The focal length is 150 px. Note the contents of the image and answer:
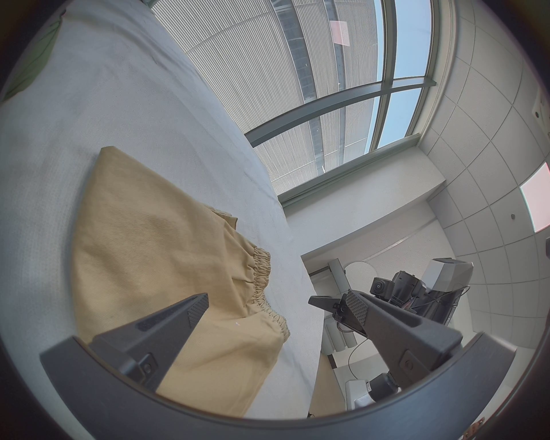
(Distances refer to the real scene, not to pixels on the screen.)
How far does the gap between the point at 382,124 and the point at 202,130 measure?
2239 mm

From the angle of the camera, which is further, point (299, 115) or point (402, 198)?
point (402, 198)

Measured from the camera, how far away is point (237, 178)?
0.458 metres

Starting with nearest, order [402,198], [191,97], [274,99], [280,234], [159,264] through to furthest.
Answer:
[159,264] < [191,97] < [280,234] < [274,99] < [402,198]

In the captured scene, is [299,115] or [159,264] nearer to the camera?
[159,264]

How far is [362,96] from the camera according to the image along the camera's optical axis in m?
1.014

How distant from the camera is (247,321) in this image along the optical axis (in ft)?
0.495

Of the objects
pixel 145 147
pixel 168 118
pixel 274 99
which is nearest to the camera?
pixel 145 147

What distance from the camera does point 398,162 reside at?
5.763ft

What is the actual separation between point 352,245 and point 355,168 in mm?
1257

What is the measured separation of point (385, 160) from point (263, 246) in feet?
7.847

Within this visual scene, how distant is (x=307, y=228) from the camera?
6.511 ft

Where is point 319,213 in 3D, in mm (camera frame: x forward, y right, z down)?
(1976, 606, -93)

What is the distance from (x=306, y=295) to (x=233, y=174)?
58.5cm

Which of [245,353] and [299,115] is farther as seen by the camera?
[299,115]

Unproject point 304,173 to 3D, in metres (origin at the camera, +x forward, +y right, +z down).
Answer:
(1.938, 0.396, -0.635)

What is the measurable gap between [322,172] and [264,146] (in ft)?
3.346

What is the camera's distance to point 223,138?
494 millimetres

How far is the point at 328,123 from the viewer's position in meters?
1.343

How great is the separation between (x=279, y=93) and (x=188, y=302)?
4.746ft

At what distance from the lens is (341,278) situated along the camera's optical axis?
204.0 cm

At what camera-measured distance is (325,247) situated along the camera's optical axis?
2.050 meters

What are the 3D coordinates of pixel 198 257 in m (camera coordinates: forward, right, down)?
(0.134, -0.075, 0.037)
